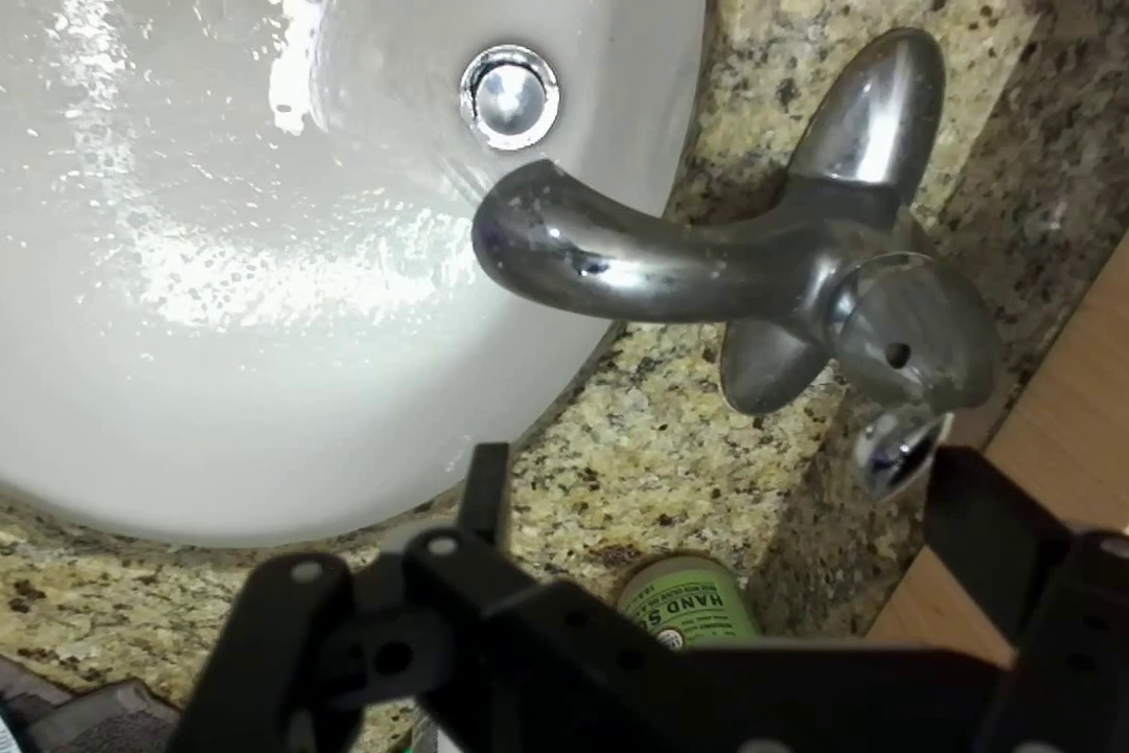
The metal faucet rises 15.3cm from the counter.
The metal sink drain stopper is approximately 5.2cm in width.
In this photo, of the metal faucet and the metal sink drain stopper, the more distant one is the metal sink drain stopper.
